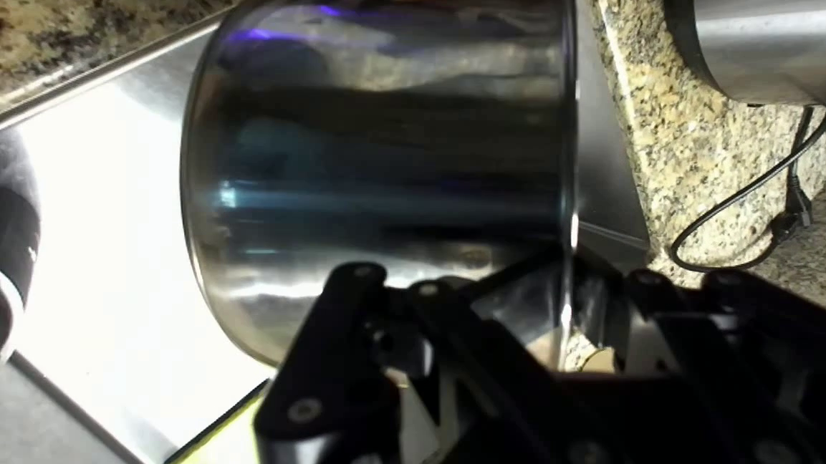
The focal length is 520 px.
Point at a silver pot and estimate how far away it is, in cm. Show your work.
Position in the image: (380, 133)
Endpoints: (181, 174), (573, 157)
Apparent size = sqrt((573 - 181)^2 + (174 - 157)^2) = 392 px
True size: about 11.1 cm
Depth = focal length * true size / apparent size = 520 * 11.1 / 392 = 14.7 cm
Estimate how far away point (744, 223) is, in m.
0.660
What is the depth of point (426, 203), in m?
0.141
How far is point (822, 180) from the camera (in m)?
0.738
